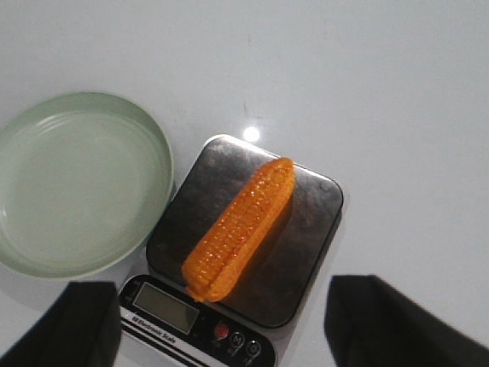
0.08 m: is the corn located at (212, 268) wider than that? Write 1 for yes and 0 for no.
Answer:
0
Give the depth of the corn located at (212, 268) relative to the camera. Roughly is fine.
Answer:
Somewhere near 31 cm.
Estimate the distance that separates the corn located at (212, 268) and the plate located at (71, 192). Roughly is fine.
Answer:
That's roughly 19 cm.
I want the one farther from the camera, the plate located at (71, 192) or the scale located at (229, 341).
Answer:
Looks like the plate.
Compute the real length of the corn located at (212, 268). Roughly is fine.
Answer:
Approximately 14 cm.
